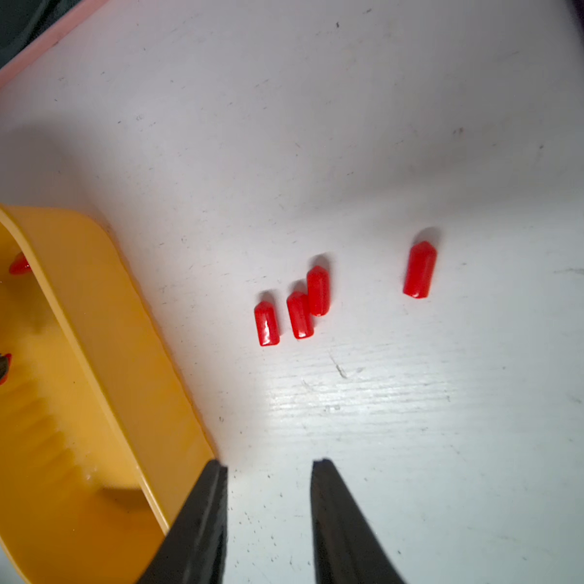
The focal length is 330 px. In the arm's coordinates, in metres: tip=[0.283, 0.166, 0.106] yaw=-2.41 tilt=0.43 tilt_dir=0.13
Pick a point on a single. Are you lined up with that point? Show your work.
Single: pixel (420, 271)
Where the gripper would land: (326, 347)
Offset right in the image ≈ 0.043 m
Offset up in the image ≈ 0.045 m
Image right, in the arm's axes = (cos(yaw), sin(yaw)) = (cos(-2.41), sin(-2.41)) = (-0.744, -0.668)
Image up, in the arm's axes = (-sin(yaw), cos(yaw)) = (0.668, -0.744)
Move = offset right × image right + offset up × image up = 0.043 × (-0.744, -0.668) + 0.045 × (0.668, -0.744) = (-0.002, -0.062) m
Goal = tip + move = (0.283, 0.166) + (-0.002, -0.062) = (0.281, 0.104) m
Length of the move = √((-0.002)² + (-0.062)²) = 0.062 m
Lined up (within 0.02 m)? 0.062 ≥ 0.02, so no
